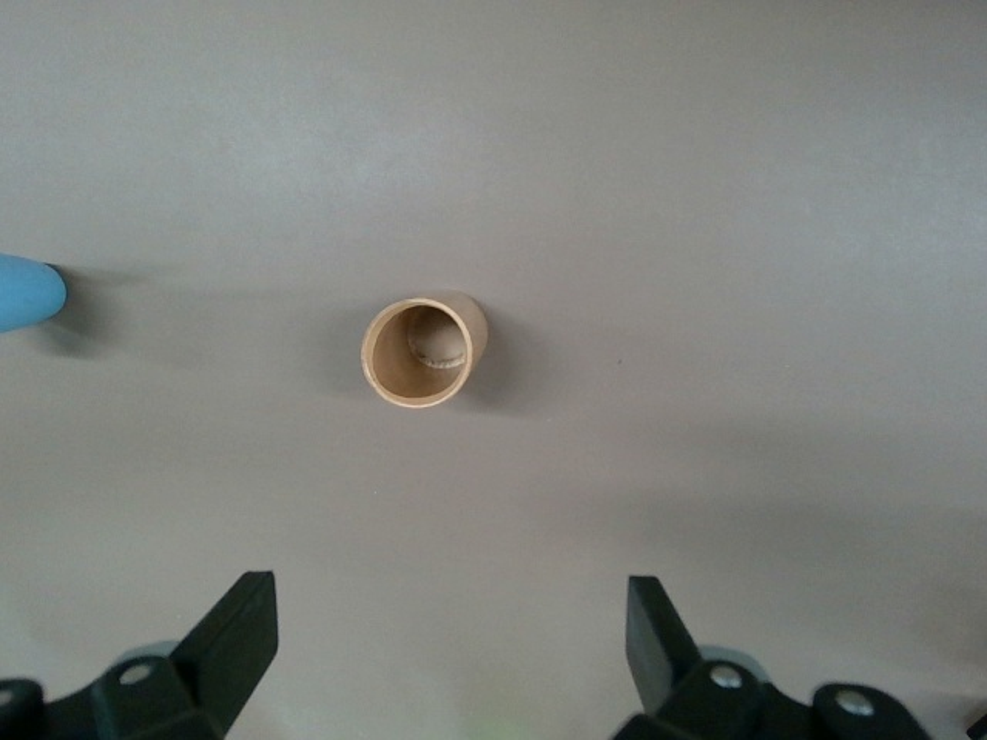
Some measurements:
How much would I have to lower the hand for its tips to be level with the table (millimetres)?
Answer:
398mm
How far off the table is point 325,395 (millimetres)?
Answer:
0mm
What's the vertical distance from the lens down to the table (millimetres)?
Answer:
546mm
